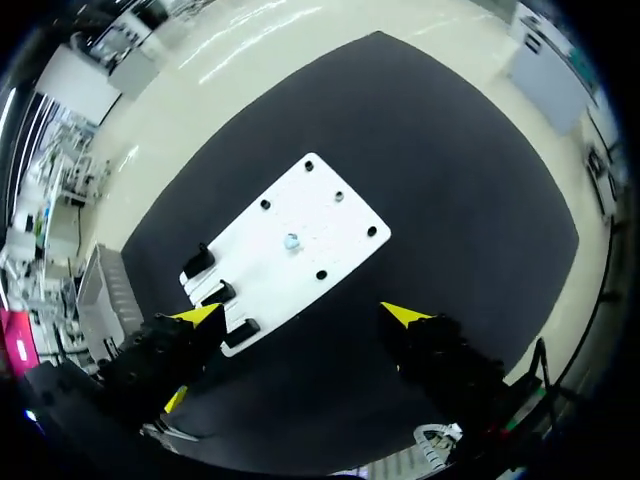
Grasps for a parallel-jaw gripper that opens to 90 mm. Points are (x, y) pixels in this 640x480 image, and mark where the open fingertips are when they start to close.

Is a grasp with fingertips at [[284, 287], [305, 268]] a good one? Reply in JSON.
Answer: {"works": false, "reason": "misses"}

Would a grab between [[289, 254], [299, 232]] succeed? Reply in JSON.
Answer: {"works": true}

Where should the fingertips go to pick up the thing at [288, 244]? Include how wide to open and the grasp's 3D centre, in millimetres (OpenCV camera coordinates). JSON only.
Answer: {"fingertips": [[283, 251], [305, 233]], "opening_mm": 36, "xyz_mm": [-16, 12, 264]}

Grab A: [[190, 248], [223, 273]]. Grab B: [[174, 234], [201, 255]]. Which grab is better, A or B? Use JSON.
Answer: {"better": "A", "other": "finger_hits_object"}

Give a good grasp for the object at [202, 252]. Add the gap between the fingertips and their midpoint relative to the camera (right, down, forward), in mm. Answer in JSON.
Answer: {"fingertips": [[197, 251], [211, 276]], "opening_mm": 47, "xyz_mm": [-156, 46, 289]}

